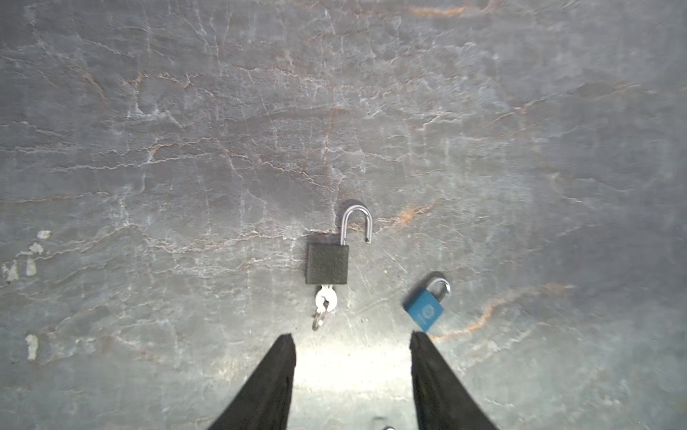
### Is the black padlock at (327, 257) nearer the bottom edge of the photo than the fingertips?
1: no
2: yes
1: no

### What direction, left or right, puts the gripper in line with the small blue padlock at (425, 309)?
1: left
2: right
2: right

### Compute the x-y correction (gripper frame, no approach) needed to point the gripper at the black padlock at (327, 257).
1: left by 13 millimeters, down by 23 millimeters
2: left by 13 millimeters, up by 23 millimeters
1: left by 13 millimeters, down by 23 millimeters

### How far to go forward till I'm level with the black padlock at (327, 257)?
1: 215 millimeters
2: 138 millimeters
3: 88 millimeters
3: 88 millimeters

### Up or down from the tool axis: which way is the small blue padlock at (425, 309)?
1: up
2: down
2: down

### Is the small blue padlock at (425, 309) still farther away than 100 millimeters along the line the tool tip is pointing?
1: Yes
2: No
2: No

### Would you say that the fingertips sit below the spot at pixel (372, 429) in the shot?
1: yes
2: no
2: no

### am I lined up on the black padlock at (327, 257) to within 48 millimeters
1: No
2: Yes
2: Yes

